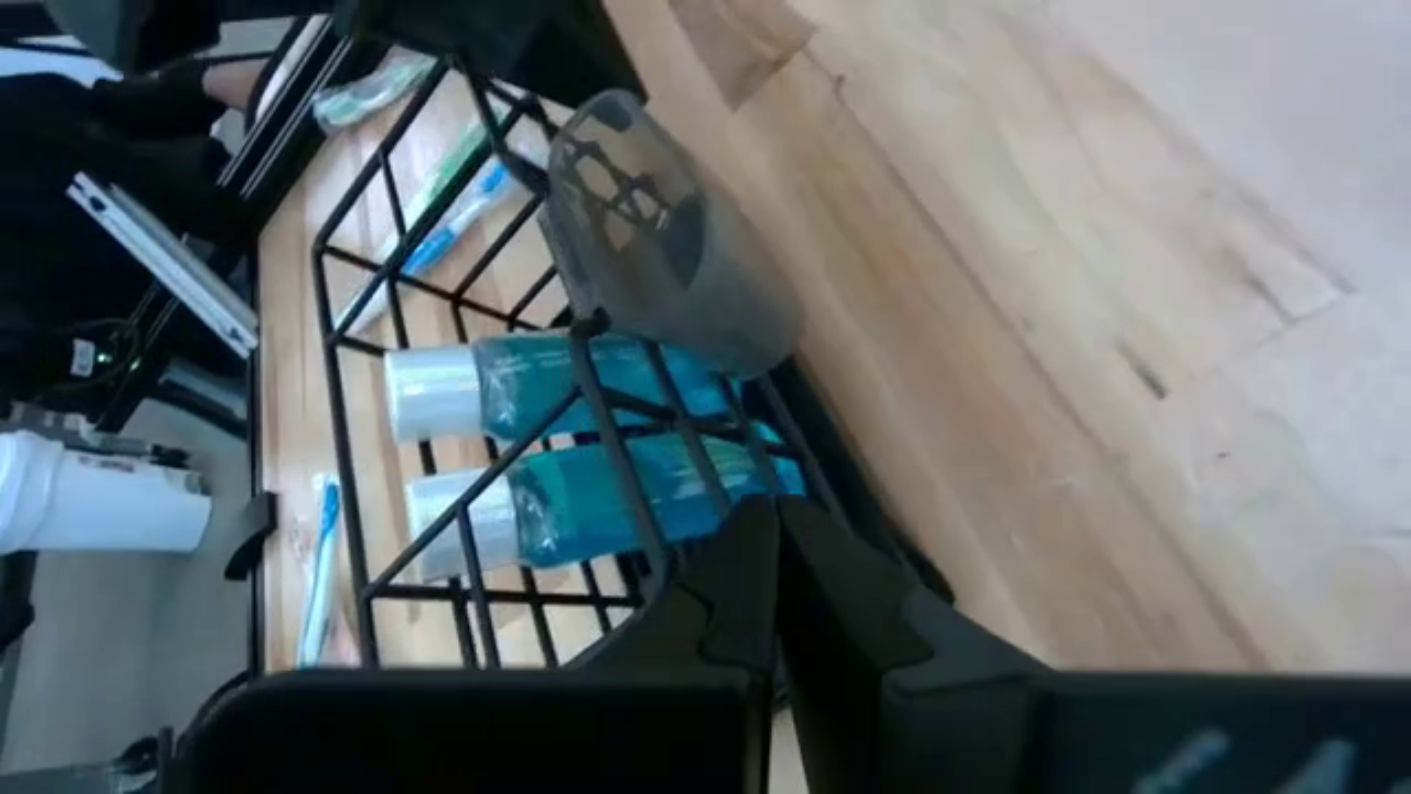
> the white cap at column 433, row 378 how wide
[1] 0.8 inches
[2] 3.1 inches
[3] 1.6 inches
[1] 0.8 inches
> Quick check: how far is the toothbrush at column 320, row 587 from the white cap at column 433, row 378?
[1] 14.8 inches
[2] 4.8 inches
[3] 26.1 inches
[4] 8.4 inches
[4] 8.4 inches
